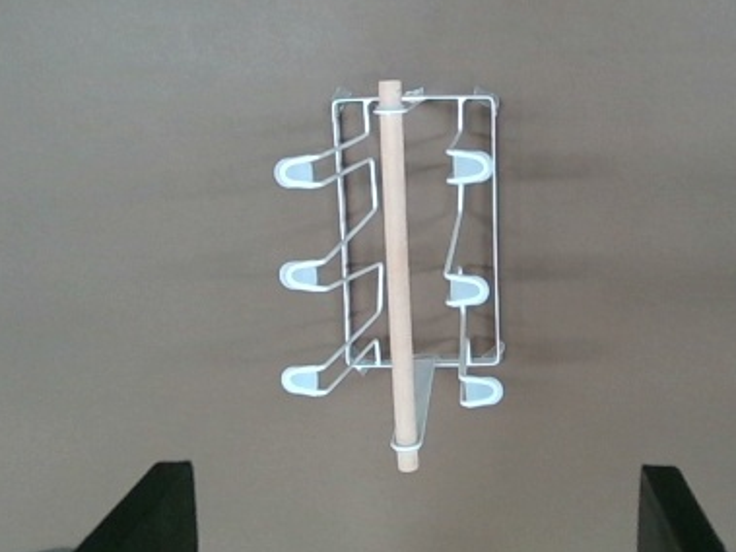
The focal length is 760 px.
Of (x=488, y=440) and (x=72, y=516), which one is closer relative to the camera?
(x=488, y=440)

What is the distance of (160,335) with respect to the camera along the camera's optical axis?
69.6 centimetres

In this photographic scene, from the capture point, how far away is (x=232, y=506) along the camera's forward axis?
28.71 inches

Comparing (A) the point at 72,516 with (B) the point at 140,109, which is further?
(A) the point at 72,516

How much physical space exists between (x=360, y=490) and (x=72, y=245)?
33.3 cm

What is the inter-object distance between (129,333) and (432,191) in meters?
0.298

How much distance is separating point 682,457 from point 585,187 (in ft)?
0.856

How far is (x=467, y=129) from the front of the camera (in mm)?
606

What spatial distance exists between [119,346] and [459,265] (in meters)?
0.311

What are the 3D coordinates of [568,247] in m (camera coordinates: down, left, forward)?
(-0.024, -0.169, 0.621)

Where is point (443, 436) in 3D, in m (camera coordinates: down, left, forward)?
(0.143, -0.069, 0.681)

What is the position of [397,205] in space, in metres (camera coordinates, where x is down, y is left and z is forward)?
(-0.043, -0.018, 0.455)

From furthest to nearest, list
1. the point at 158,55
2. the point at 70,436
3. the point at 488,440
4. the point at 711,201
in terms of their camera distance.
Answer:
1. the point at 70,436
2. the point at 488,440
3. the point at 158,55
4. the point at 711,201

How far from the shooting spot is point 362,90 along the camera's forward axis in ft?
2.017

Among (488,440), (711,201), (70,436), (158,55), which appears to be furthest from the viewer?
(70,436)

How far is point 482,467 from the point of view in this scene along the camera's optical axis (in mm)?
683

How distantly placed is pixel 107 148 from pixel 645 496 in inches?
23.66

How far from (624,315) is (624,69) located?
0.683ft

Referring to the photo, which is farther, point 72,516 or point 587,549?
point 72,516

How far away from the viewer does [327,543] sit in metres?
0.725

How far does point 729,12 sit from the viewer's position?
55.4 centimetres

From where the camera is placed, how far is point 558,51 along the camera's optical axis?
582 millimetres

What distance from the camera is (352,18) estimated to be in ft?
1.973
